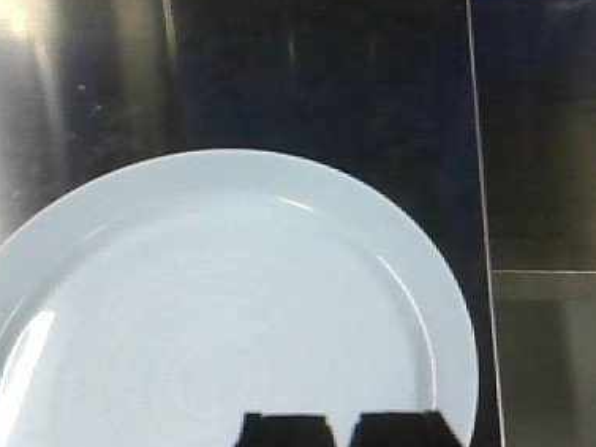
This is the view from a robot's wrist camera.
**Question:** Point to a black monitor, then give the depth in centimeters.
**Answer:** Black monitor not visible

